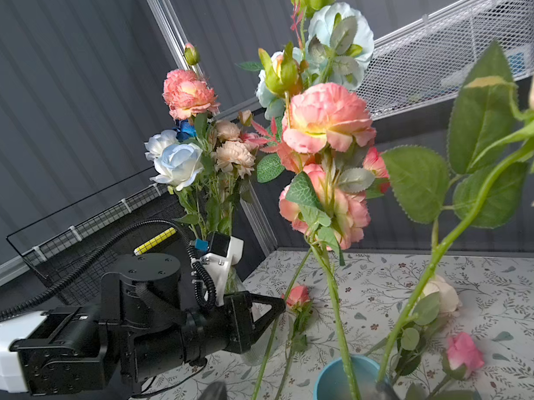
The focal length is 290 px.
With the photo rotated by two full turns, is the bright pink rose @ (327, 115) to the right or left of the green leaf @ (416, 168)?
left

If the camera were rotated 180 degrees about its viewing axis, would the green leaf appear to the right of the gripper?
no

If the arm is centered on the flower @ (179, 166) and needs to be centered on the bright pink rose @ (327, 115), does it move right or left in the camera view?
right

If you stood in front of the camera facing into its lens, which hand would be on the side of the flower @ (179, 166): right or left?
right

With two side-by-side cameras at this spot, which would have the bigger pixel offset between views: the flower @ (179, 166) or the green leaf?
the green leaf

